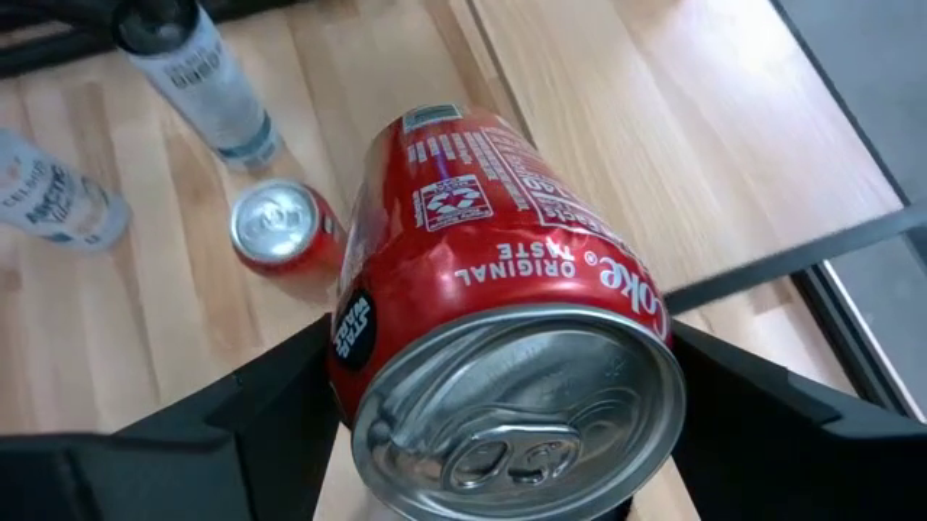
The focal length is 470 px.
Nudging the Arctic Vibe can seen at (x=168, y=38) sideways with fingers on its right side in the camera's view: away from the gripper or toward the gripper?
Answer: away from the gripper
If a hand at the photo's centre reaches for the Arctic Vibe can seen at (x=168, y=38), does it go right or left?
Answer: left
